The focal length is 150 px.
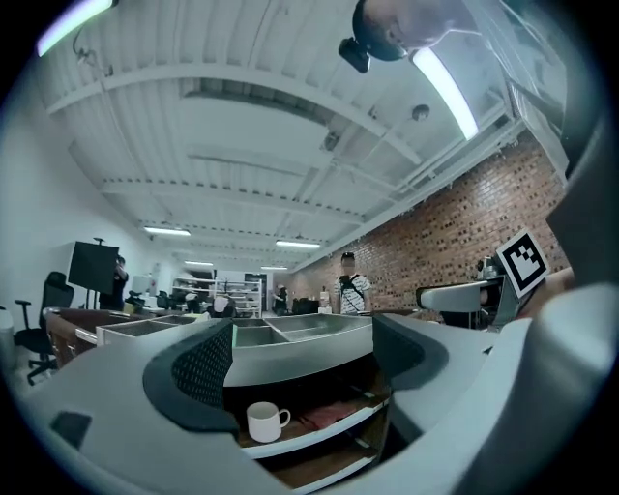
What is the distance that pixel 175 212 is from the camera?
2692mm

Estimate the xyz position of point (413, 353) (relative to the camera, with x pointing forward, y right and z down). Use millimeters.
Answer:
(63, 62, 64)

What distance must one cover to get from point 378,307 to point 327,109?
347.4 cm

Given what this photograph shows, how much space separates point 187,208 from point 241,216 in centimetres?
125.6

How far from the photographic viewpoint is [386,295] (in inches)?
106.08

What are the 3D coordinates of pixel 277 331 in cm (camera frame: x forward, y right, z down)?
(38.5, -9.0, 25.2)

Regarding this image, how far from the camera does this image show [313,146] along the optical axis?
1.355 meters

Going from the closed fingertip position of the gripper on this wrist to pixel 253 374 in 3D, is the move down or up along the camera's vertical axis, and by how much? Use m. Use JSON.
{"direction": "down", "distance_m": 0.201}

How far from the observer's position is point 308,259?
5389 millimetres

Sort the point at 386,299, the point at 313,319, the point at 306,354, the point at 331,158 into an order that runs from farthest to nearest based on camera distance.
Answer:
the point at 386,299 → the point at 331,158 → the point at 313,319 → the point at 306,354

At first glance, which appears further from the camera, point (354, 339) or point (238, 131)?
point (238, 131)

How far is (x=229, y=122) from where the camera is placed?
3.293ft

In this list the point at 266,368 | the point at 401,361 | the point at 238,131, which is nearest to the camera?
the point at 401,361

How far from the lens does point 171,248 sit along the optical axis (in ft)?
11.558

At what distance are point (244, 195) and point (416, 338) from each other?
2.791 meters

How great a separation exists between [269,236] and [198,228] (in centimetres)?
204.7

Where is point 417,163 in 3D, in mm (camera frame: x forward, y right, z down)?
(1698, 1624, -1207)

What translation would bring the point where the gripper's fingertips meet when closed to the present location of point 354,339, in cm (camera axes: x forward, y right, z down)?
(22.8, 11.6, 19.9)

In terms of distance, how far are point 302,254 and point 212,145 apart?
4314 millimetres

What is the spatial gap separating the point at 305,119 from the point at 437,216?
235.0 centimetres

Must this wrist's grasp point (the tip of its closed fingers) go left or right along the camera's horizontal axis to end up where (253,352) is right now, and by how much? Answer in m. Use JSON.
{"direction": "left", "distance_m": 0.113}

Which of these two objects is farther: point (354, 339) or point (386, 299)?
point (386, 299)

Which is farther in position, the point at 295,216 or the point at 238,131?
the point at 295,216

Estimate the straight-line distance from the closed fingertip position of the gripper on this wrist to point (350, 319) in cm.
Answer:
56.0

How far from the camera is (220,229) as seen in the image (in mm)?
3728

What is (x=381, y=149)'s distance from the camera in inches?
66.34

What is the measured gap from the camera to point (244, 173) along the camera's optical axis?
201.9 cm
